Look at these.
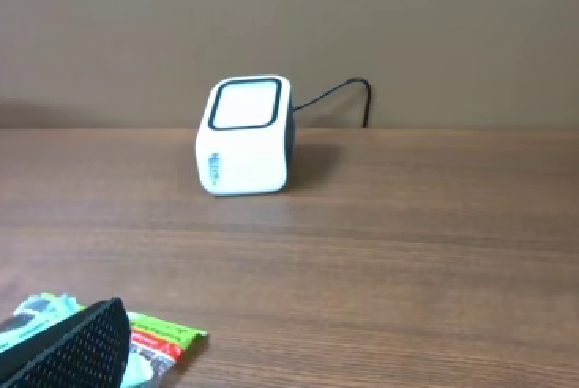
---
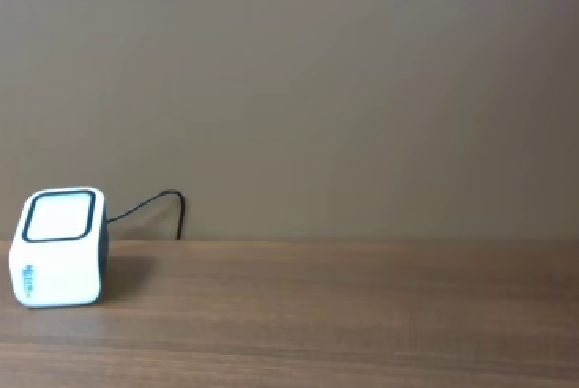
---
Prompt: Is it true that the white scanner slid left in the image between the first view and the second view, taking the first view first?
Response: Yes

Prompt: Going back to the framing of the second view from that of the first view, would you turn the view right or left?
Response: Right

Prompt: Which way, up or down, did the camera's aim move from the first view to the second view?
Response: Up

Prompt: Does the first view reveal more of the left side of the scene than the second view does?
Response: Yes

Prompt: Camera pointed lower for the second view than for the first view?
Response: No

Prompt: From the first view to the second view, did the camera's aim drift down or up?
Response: Up

